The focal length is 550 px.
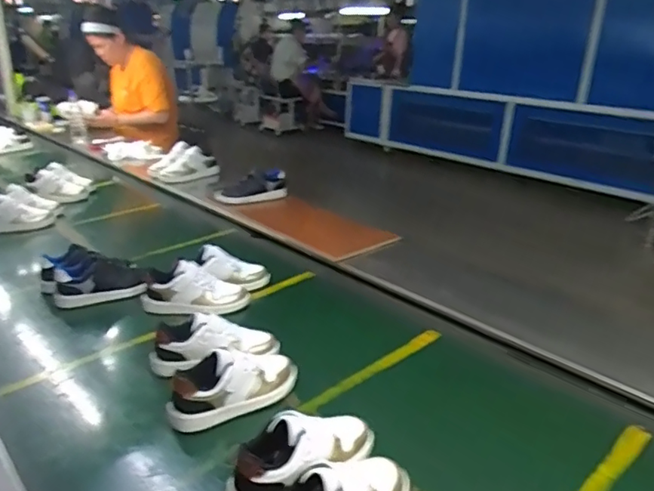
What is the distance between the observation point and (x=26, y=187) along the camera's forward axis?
1.591 meters

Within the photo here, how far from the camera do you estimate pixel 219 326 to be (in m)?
0.905

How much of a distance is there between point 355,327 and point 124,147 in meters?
1.471

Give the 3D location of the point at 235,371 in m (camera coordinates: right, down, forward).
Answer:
(-0.133, 0.182, 0.785)

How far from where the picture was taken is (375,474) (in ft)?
2.116

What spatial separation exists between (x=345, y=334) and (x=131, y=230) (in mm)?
844

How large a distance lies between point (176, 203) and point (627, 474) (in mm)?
1559

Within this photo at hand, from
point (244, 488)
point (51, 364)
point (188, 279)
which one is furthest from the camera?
point (188, 279)

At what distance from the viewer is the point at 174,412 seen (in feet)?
2.539

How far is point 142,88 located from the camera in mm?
2601

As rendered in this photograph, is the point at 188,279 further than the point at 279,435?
Yes

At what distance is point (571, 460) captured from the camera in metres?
0.828

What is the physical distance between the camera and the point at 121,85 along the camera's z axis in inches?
102.85

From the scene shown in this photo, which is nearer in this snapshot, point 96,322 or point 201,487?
point 201,487

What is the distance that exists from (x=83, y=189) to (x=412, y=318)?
1.163m

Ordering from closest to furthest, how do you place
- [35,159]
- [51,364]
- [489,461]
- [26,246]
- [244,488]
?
[244,488]
[489,461]
[51,364]
[26,246]
[35,159]

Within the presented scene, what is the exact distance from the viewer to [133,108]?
2577mm

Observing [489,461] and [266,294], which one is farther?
[266,294]

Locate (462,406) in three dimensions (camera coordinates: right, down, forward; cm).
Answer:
(21.7, 25.9, 90.2)

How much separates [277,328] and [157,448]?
0.419m

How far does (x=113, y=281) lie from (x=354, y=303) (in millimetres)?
537

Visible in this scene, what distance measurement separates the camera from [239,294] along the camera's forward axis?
1.121 m

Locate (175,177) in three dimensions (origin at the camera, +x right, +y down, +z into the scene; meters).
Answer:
(-0.538, -0.241, 1.897)
